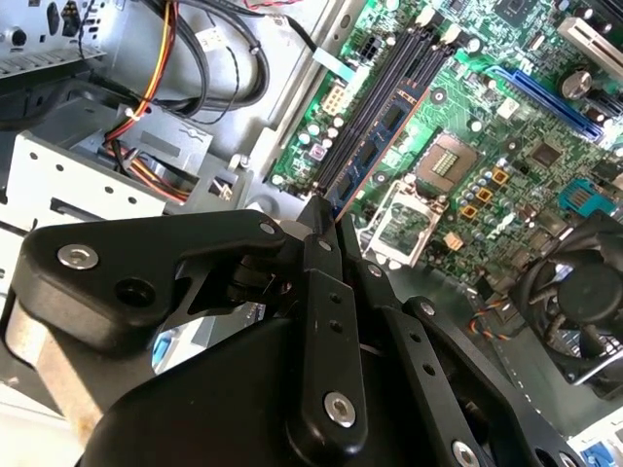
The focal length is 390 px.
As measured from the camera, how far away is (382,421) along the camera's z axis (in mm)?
72

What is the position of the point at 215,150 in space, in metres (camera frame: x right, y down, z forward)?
(-0.078, -0.068, 0.315)

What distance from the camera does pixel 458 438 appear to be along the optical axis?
0.066 meters

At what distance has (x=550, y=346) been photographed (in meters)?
0.263

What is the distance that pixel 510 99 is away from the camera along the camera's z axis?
0.286m

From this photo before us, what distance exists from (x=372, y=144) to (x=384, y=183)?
37 millimetres

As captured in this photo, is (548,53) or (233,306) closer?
(233,306)

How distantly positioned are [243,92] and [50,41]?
0.407 feet

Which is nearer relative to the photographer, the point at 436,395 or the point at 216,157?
the point at 436,395

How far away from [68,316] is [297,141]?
253 millimetres

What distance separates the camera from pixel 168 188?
30.5 centimetres

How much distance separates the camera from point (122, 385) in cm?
6.3

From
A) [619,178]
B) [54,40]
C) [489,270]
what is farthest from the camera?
[489,270]

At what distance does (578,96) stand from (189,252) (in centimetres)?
31.4

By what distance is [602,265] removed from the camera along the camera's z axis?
0.259 meters

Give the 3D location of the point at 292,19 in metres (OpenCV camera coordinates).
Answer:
(-0.012, -0.145, 0.260)

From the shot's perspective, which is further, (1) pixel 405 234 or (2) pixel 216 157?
(1) pixel 405 234

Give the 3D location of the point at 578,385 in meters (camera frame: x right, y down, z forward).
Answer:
(0.183, 0.104, 0.260)

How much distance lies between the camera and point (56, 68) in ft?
0.706

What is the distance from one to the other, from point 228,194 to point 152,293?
0.208 metres

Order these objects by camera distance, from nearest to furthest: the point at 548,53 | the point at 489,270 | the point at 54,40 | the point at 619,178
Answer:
the point at 54,40 → the point at 548,53 → the point at 619,178 → the point at 489,270

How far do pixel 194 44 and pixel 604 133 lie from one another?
0.313 m

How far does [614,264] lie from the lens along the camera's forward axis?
25.2 cm
